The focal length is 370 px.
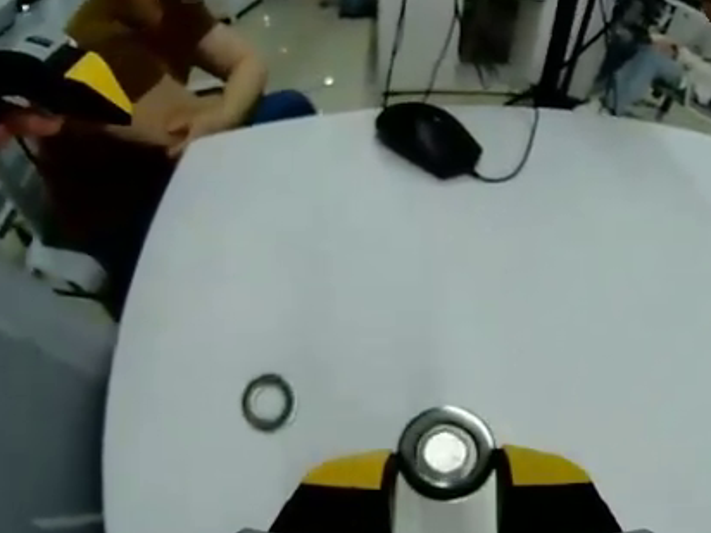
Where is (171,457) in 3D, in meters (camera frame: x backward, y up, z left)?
(-0.192, -0.117, 0.126)

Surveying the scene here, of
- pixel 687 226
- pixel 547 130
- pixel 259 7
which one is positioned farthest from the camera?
pixel 259 7

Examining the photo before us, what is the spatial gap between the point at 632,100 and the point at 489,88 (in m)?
0.741

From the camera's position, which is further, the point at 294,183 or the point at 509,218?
the point at 294,183

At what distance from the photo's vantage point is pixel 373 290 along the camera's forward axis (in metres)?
0.244

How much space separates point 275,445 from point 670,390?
10.12 inches

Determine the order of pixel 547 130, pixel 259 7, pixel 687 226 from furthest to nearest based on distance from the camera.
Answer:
pixel 259 7
pixel 547 130
pixel 687 226

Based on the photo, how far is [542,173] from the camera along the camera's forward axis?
295 mm

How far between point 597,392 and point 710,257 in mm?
200

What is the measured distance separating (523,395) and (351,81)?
7.228 feet

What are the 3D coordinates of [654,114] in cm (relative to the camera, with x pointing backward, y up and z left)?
(-133.9, 86.6, -152.2)

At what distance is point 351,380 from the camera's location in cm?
20.9

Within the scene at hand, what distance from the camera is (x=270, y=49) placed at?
263.6 cm

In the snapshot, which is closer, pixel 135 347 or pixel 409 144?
pixel 135 347

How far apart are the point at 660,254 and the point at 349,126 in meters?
0.322

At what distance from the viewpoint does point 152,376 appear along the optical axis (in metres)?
0.227

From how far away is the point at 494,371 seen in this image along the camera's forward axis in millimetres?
199

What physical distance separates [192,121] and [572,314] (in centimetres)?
53.7

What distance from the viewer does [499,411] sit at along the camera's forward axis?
0.184m

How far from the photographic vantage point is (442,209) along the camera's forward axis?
11.01 inches

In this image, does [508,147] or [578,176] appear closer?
[578,176]

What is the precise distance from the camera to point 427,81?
1.704 m

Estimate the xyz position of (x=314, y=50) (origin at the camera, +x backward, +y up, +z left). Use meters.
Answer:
(-2.461, 1.640, 0.388)
